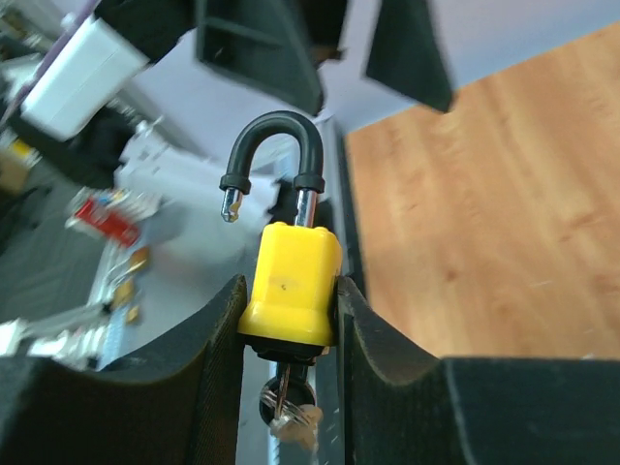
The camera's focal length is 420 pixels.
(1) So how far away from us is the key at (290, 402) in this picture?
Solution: 12.5 centimetres
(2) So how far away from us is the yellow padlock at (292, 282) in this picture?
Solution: 12.0 centimetres
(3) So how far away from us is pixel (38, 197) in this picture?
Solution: 340.2 centimetres
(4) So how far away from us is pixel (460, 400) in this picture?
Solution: 3.8 centimetres
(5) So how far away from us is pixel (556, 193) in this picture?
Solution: 53.6 centimetres
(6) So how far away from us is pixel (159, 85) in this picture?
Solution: 75.9 centimetres
